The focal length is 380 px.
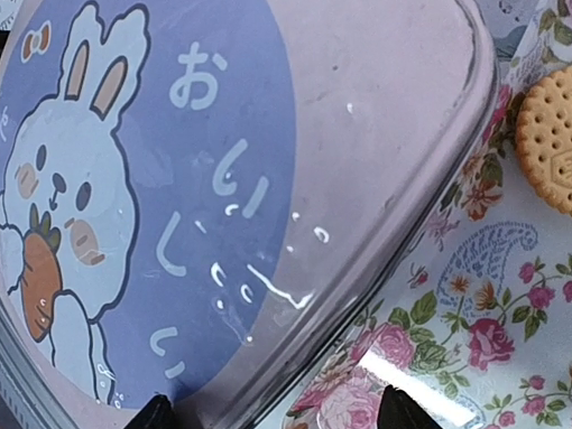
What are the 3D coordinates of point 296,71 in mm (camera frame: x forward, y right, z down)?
(76, 2, -30)

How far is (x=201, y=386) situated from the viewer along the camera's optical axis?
0.289 feet

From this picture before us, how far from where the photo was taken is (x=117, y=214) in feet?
0.33

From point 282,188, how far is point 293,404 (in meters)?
0.10

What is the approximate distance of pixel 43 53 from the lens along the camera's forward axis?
0.12 m

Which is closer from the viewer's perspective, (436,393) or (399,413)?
(399,413)

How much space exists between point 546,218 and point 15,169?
0.652 ft

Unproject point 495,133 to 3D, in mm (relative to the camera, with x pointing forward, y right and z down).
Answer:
(106, 65, -25)

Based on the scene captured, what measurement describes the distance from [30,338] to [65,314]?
0.130ft

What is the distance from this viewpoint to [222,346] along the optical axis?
0.280ft

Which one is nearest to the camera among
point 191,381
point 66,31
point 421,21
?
point 421,21

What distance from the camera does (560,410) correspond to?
10.5 centimetres

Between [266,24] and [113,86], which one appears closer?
[266,24]

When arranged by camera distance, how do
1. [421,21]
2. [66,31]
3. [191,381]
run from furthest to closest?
[66,31] > [191,381] > [421,21]

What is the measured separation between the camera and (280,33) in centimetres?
7.6

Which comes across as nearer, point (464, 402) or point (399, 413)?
point (399, 413)

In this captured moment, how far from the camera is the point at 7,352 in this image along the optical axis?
10.84 inches

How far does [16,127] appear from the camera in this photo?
0.423 feet

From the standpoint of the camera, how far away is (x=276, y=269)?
0.08 m

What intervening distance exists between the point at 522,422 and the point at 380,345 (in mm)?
66

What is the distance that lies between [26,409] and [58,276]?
0.28 meters

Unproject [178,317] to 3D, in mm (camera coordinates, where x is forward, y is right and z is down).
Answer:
(91, -27, 26)

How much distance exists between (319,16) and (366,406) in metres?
0.14
